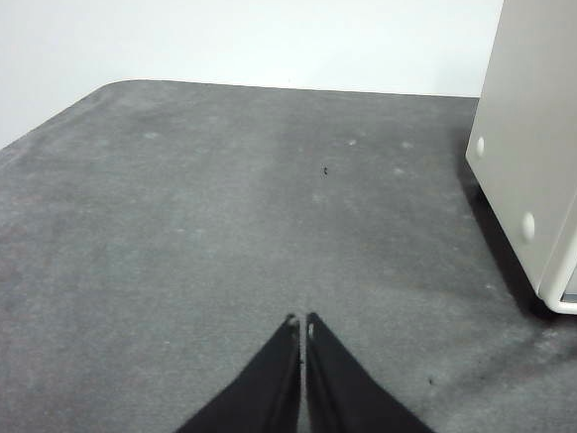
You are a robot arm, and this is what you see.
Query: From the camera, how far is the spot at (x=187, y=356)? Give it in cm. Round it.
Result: Its depth is about 26 cm.
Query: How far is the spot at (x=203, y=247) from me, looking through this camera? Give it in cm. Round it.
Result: I'd estimate 35 cm.
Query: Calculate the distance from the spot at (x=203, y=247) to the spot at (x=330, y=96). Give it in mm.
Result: It comes to 408 mm.
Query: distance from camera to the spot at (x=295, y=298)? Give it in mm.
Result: Somewhere near 298 mm.
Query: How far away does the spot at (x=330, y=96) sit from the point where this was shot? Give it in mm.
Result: It's about 676 mm away.
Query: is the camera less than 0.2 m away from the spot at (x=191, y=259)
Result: No
